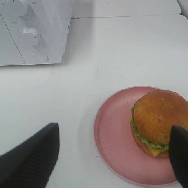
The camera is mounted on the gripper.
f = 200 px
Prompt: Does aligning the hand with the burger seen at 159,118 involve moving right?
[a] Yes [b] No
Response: [a] Yes

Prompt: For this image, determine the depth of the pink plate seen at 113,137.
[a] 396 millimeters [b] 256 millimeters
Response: [a] 396 millimeters

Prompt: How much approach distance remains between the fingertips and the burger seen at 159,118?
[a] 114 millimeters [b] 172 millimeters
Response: [b] 172 millimeters

